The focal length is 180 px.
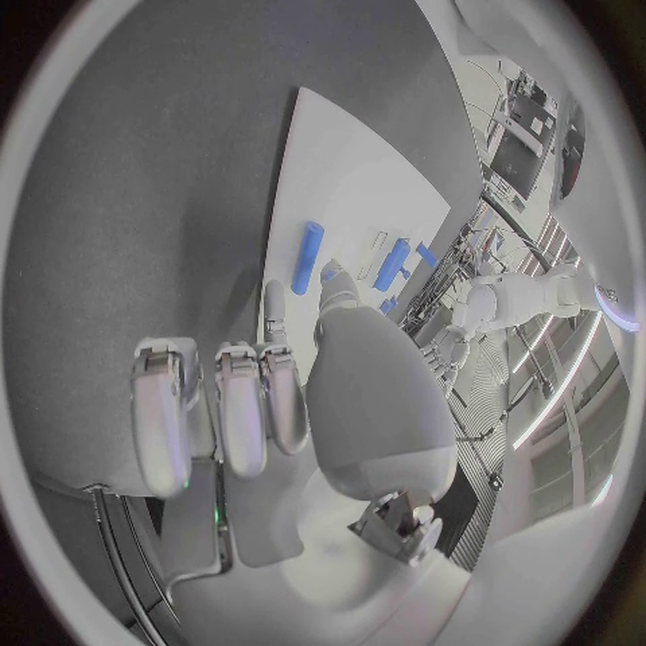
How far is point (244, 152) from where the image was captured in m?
0.076

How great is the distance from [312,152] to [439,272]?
749 mm

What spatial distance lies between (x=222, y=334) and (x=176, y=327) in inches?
1.73

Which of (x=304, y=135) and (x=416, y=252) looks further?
(x=416, y=252)

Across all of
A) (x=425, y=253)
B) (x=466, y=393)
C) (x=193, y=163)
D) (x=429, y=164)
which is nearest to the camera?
(x=193, y=163)

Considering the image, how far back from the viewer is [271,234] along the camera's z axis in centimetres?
12.0

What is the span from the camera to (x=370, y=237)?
0.188 metres

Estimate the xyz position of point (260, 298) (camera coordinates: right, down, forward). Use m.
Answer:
(-0.050, -0.017, 0.156)

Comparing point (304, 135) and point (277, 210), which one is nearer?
point (304, 135)

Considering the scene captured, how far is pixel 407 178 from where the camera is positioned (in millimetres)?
165

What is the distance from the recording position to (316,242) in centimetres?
12.6

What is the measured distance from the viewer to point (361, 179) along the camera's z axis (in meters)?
0.131

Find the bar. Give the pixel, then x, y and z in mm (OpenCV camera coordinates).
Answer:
(311, 260), at (-4, -38, 135)

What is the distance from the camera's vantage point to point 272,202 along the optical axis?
4.20 inches

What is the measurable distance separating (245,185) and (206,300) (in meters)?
0.072

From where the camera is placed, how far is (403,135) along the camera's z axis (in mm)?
123

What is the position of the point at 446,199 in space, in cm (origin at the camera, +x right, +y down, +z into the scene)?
(25.1, -19.1, 27.0)

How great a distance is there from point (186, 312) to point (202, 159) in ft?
0.282
